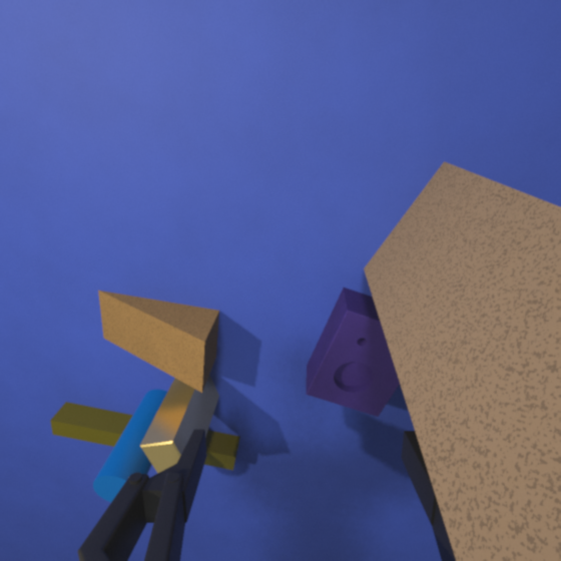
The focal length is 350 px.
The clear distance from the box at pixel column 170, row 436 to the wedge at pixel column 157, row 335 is 0.9 cm.
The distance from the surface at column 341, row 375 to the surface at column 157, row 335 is 12.6 cm.
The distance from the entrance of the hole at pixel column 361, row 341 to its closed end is 0.6 cm.
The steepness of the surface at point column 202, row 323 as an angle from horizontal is 90°.
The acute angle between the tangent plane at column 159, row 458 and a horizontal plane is 0°.
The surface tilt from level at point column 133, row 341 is 23°.
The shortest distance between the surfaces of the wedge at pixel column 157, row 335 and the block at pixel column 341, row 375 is 6.9 cm.
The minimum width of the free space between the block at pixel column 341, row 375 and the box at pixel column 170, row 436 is 7.7 cm.
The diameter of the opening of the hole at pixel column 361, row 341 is 0.6 cm.
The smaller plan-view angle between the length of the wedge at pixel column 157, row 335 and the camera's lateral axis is 8°.
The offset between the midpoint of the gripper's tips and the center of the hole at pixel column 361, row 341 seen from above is 3.9 cm.
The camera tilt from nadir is 27°.
